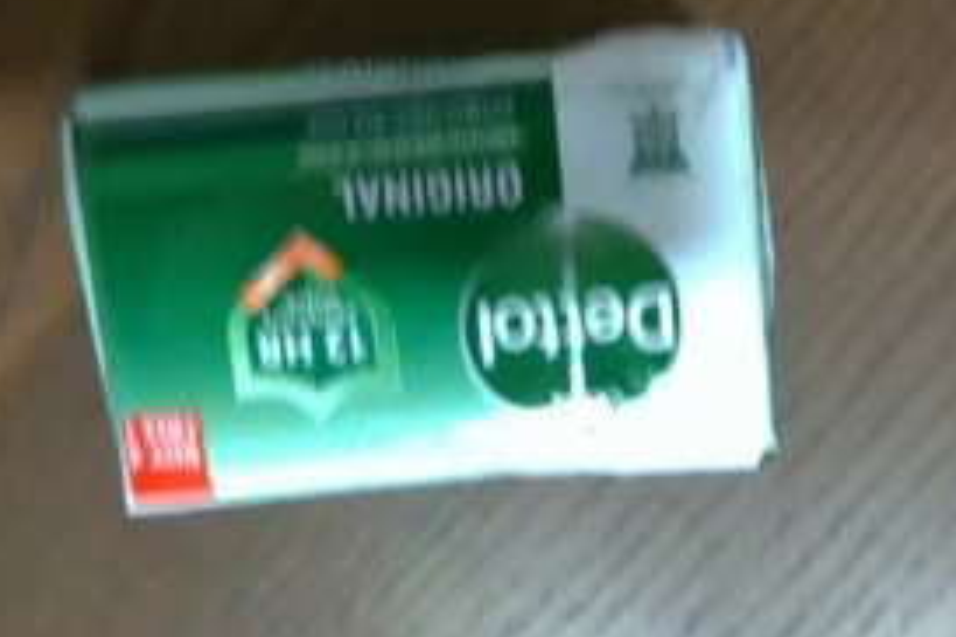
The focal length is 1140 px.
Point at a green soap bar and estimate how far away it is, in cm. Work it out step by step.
Position in the image: (425, 257)
Opposite edges: (86, 294), (767, 242)
Span in the image = sqrt((767 - 86)**2 + (294 - 242)**2) = 683 px
Real span ~ 8.7 cm
Depth = focal length * real span / span in the image = 1140 * 8.7 / 683 = 14.5 cm
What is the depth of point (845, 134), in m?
0.17
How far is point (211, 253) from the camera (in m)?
0.14
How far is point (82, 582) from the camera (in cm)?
18.0
